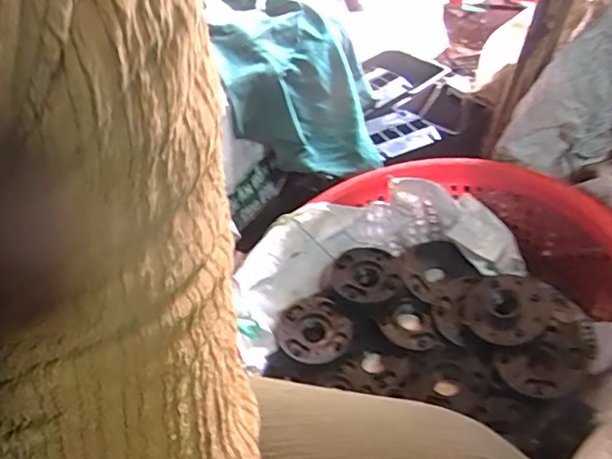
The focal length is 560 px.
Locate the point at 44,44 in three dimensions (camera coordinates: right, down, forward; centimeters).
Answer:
(-5.4, -3.9, 11.7)

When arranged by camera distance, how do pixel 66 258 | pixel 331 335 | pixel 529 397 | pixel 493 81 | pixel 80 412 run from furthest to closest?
pixel 493 81 → pixel 331 335 → pixel 529 397 → pixel 80 412 → pixel 66 258

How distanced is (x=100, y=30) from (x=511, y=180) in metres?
0.659

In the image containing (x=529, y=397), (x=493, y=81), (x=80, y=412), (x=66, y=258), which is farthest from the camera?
(x=493, y=81)

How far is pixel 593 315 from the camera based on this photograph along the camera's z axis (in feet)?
2.231

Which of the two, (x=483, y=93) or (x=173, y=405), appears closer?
(x=173, y=405)

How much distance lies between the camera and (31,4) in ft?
0.371

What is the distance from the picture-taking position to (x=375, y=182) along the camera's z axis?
75.8cm

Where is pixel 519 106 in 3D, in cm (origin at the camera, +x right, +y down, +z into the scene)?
(26.0, -15.0, 68.7)

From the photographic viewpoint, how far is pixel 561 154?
69.8 centimetres

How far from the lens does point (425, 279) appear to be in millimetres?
805

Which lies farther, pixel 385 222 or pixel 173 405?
pixel 385 222

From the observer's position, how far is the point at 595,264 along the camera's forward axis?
0.642m

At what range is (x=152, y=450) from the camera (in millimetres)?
180

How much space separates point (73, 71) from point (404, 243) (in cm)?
72.7

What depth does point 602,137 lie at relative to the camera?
0.692 m

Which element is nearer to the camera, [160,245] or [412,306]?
[160,245]

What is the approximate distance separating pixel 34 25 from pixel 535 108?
2.082 feet

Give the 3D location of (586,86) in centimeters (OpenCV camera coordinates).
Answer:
(31.8, -16.2, 63.7)

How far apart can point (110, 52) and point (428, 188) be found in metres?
0.645

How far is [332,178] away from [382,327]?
0.216 m

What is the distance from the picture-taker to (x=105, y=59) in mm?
125

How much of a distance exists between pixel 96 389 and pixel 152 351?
0.061 feet
